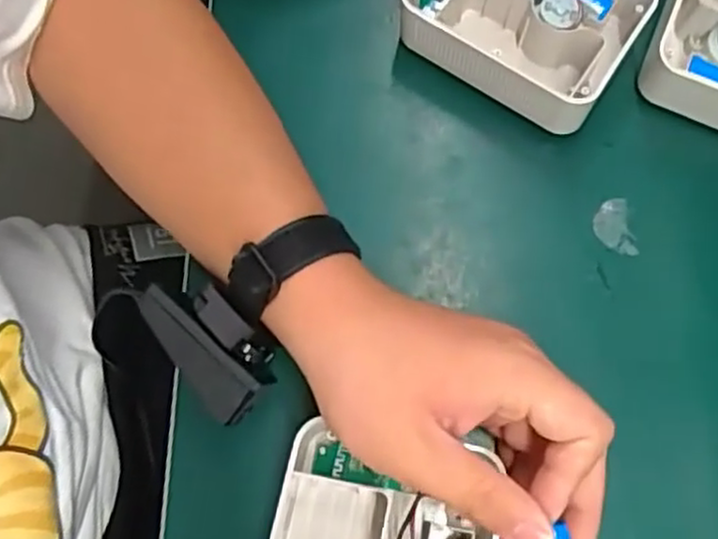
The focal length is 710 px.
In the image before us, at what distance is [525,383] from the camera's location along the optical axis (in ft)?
0.94

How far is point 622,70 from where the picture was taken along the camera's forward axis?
421 millimetres

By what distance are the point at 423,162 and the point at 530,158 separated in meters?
0.06

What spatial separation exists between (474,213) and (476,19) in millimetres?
127

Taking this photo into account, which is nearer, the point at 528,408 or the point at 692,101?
the point at 528,408

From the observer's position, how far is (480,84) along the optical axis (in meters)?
0.41

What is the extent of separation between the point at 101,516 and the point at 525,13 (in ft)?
1.24

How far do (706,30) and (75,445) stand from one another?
1.430ft

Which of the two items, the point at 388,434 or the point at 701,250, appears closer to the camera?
the point at 388,434

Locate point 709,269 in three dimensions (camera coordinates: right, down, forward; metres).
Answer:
(0.198, -0.001, 0.384)

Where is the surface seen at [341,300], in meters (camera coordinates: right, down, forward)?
(-0.006, 0.012, 0.312)

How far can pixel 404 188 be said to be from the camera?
1.322ft

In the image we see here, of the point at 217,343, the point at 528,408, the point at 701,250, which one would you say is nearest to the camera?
the point at 528,408

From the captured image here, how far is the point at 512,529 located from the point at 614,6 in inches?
11.98

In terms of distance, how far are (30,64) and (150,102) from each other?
0.08 m

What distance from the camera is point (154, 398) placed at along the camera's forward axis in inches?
17.95

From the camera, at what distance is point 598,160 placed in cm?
40.7

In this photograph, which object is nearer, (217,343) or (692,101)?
(217,343)

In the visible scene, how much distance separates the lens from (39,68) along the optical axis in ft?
1.24

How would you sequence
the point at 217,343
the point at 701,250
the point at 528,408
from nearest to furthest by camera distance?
the point at 528,408
the point at 217,343
the point at 701,250

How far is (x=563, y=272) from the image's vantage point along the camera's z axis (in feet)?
1.28

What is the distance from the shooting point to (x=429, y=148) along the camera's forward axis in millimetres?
411

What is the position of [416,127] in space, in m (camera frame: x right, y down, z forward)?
(0.036, -0.085, 0.415)
